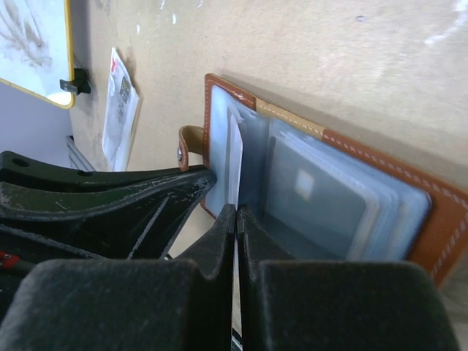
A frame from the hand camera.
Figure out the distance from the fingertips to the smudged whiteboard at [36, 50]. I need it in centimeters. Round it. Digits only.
43

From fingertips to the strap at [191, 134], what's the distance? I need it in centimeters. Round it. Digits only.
8

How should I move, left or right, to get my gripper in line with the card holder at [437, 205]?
right

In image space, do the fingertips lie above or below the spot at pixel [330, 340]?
above

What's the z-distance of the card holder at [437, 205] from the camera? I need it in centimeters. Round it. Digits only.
10

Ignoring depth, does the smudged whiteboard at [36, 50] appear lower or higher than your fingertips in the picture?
higher

